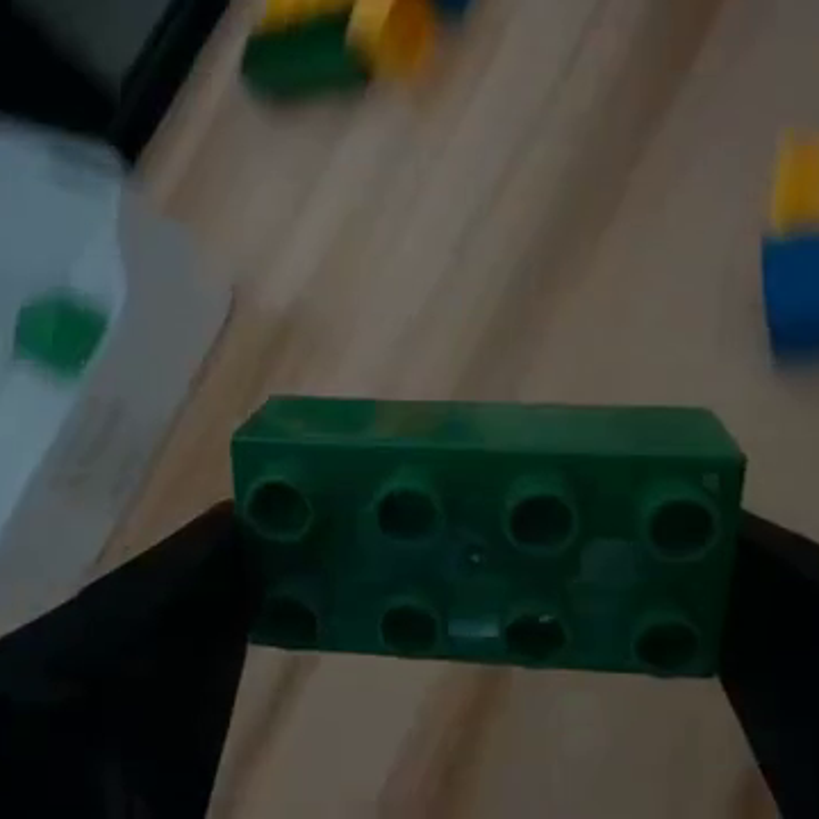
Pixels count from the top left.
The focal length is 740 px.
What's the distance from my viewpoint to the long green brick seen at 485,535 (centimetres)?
around 8.6 cm
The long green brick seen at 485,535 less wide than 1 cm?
no
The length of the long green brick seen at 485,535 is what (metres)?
around 0.057 m
